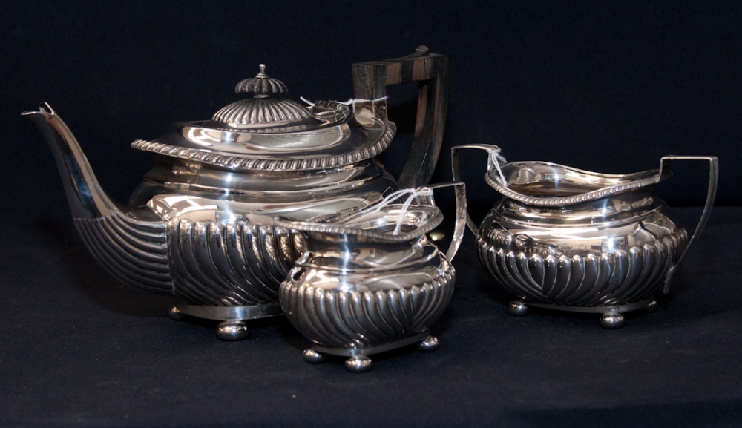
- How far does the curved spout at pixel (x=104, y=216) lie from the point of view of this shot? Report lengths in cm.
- 84.7 centimeters
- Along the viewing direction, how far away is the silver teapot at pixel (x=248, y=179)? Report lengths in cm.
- 84.8 centimeters
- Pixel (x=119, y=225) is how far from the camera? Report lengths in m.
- 0.846 meters
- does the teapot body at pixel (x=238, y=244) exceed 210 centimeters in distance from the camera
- nope
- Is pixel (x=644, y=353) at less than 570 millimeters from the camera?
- nope
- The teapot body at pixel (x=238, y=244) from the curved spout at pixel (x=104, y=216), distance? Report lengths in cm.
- 8.5 centimeters
